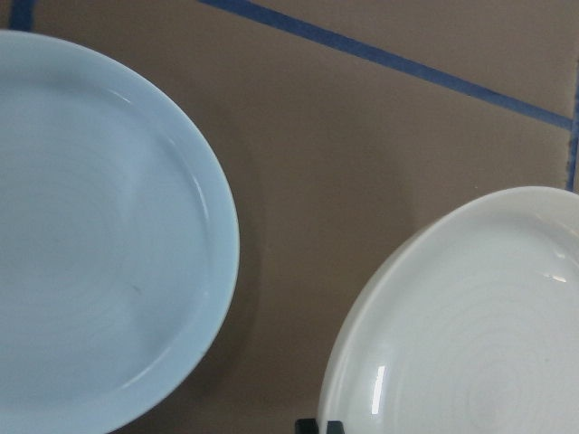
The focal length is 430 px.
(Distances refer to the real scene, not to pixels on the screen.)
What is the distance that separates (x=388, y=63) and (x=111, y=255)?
0.209 m

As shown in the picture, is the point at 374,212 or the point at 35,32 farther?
the point at 374,212

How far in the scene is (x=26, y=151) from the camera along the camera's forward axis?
195 mm

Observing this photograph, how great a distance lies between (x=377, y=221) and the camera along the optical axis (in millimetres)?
280

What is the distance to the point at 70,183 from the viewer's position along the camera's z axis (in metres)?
0.203

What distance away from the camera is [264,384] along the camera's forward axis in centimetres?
25.2

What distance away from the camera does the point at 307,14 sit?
0.259 metres

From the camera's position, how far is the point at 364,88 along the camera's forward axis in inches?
10.82

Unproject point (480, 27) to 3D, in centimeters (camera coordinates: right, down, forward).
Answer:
(14.1, -14.5, 31.2)

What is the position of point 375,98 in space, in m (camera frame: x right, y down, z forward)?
(0.057, -0.083, 0.278)

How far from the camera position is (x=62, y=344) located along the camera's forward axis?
0.660 feet

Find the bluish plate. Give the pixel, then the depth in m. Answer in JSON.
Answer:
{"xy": [100, 245], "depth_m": 0.208}

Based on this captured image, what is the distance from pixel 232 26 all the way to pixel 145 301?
0.159 m

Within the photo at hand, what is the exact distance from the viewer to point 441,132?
299 millimetres

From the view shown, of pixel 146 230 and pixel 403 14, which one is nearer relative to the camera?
pixel 146 230

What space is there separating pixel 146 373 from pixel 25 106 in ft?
0.451

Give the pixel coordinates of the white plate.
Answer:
[470,326]

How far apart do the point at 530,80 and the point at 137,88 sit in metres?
0.294
